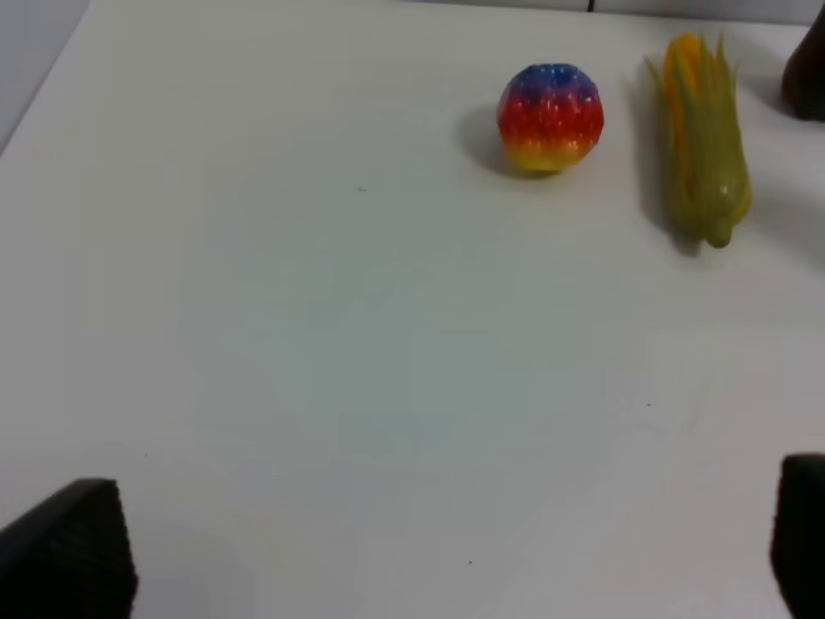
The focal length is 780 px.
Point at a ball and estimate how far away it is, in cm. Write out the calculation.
Position in the image: (551, 119)
Edges: (550, 63), (550, 173)
Apparent span = 173 - 63 = 110 px
Actual span ~ 6.9 cm
Distance = focal length * actual span / apparent span = 780 * 6.9 / 110 = 48.9 cm
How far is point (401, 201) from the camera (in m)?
0.507
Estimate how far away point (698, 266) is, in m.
0.477
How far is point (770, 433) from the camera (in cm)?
40.3
